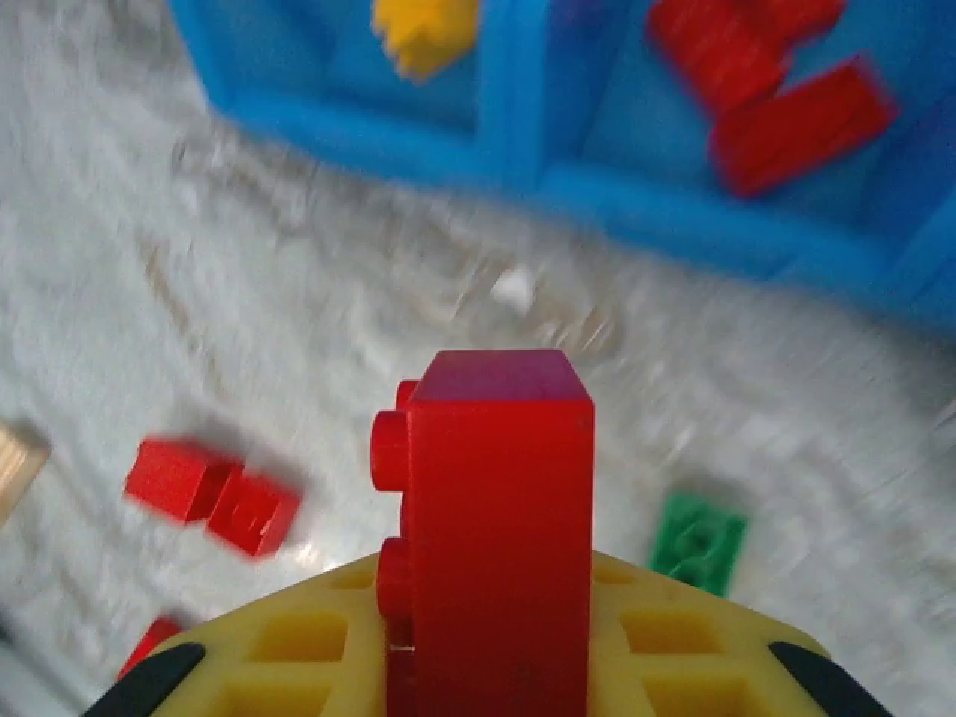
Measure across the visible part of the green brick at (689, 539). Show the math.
Physical size ≈ 3.1 cm
Edge pixels: (659, 530), (737, 554)
Apparent size = √((737 - 659)² + (554 - 530)²) = 82 px
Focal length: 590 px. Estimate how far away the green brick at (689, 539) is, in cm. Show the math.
Depth = focal length · physical size / apparent size = 590 · 3.1 / 82 = 22.3 cm
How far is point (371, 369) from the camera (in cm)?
29.7
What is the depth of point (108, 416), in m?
0.328
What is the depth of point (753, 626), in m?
0.066
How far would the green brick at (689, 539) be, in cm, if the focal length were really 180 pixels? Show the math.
Depth = focal length · physical size / apparent size = 180 · 3.1 / 82 = 6.8 cm
